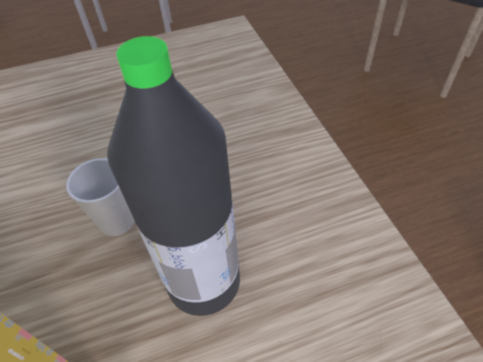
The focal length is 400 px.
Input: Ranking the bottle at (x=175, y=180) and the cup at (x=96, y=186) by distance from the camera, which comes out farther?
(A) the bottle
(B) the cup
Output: B
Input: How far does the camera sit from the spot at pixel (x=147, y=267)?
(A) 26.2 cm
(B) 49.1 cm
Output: B
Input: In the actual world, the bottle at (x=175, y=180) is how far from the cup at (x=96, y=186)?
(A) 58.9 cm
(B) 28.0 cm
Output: B
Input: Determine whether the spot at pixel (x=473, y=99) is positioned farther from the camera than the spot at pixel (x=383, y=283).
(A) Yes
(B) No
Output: A
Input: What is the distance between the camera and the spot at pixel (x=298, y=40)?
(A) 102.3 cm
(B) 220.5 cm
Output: B
